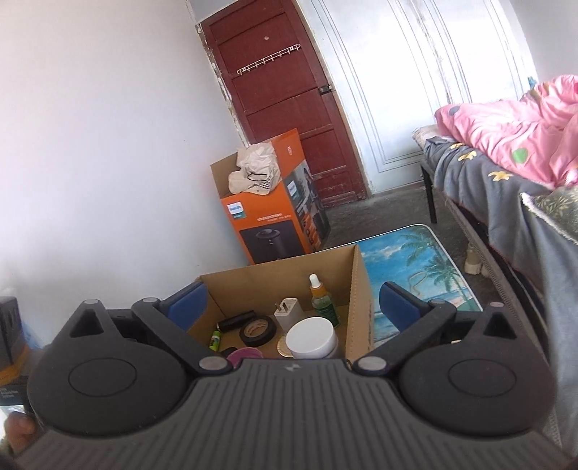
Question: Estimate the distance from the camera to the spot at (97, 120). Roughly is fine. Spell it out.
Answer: Ninety centimetres

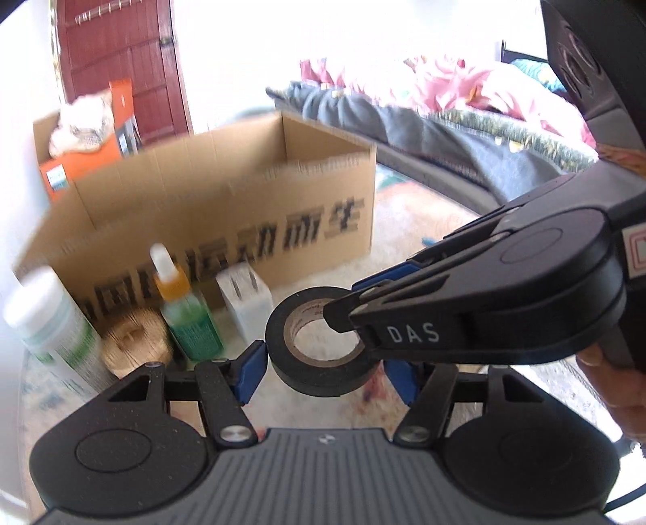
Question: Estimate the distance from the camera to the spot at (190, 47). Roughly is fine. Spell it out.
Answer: One hundred thirty-five centimetres

